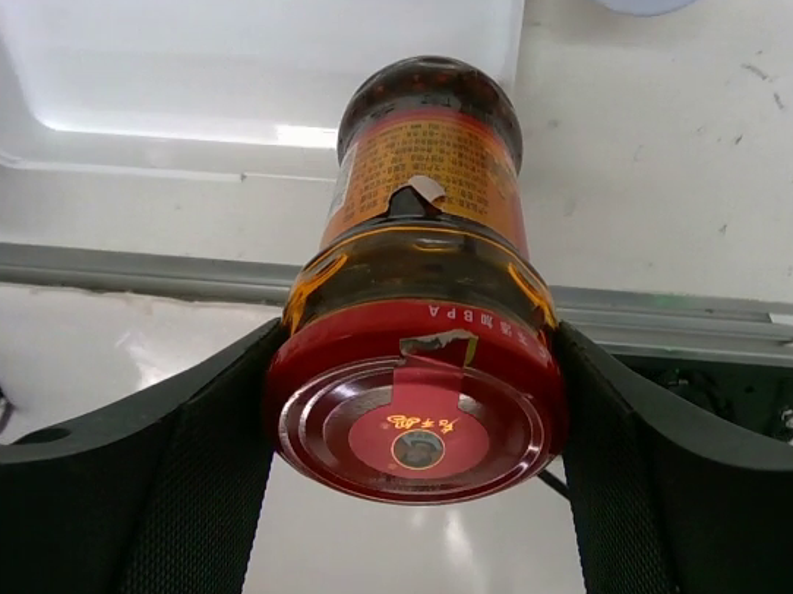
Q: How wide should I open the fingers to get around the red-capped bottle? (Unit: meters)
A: 0.054 meters
